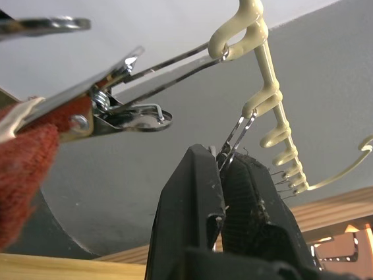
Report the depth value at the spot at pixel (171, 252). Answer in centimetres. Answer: 6.1 centimetres
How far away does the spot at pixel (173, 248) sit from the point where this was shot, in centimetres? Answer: 6.1 centimetres
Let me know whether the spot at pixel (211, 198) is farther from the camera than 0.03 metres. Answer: Yes
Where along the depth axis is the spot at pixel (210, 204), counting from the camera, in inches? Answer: 2.5 inches
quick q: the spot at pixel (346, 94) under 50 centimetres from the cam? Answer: No
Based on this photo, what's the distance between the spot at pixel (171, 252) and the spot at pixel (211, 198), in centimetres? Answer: 1.6 centimetres
